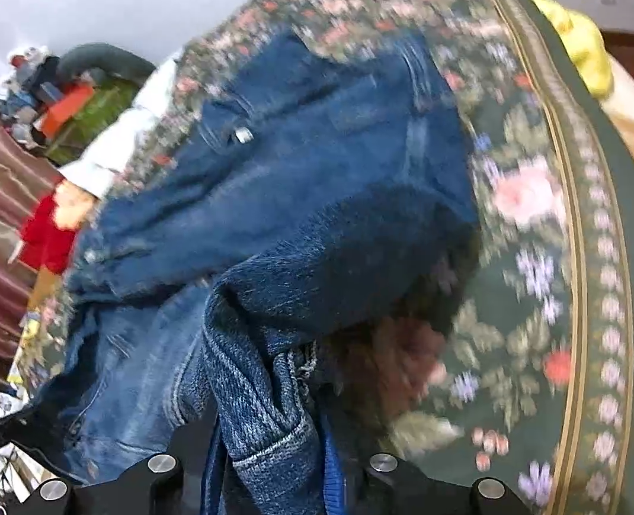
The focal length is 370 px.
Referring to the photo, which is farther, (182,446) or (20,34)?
(20,34)

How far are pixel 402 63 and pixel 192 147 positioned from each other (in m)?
0.302

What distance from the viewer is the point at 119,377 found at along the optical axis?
308mm

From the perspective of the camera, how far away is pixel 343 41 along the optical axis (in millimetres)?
422

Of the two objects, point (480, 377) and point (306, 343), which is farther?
point (480, 377)

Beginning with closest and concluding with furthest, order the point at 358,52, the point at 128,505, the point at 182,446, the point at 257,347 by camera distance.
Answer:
1. the point at 128,505
2. the point at 182,446
3. the point at 257,347
4. the point at 358,52

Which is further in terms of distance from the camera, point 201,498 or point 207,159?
point 207,159

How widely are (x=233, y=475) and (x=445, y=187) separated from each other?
20.2cm

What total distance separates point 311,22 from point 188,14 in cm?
112.6

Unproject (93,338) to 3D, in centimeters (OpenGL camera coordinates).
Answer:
(-27.1, -9.5, -37.6)

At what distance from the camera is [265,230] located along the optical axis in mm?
298

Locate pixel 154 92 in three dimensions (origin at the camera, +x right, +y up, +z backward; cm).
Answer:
(-38.5, 42.7, -77.8)

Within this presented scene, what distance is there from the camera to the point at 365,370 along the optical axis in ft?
0.635

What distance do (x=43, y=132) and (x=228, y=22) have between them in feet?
4.020

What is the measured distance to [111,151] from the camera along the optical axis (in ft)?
2.285

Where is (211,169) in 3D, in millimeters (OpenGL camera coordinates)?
(-124, 108, -415)

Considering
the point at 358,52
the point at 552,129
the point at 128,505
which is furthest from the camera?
the point at 358,52

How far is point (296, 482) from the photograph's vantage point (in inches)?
3.19

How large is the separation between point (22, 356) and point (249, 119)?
504mm

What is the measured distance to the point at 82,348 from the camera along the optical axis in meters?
0.361

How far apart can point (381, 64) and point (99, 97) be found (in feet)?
5.463

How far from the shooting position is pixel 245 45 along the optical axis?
625mm

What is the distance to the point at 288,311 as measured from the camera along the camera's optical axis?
10.7cm
